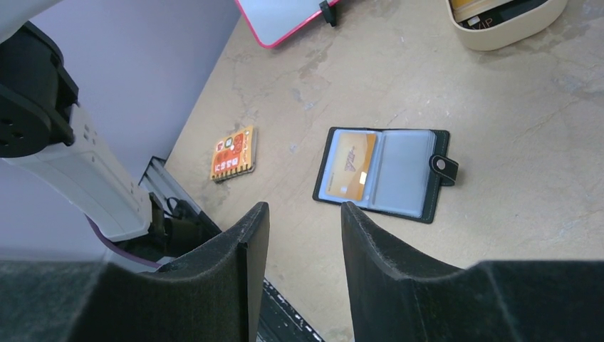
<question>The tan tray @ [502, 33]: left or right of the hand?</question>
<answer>Right</answer>
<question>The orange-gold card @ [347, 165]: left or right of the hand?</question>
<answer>Right</answer>
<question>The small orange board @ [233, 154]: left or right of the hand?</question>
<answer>Left</answer>
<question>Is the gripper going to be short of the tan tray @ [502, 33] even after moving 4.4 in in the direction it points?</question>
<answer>Yes</answer>
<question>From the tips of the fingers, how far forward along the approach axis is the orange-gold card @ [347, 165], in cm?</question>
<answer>About 17.5 cm</answer>
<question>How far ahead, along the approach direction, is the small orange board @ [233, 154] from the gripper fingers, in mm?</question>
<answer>About 283 mm</answer>
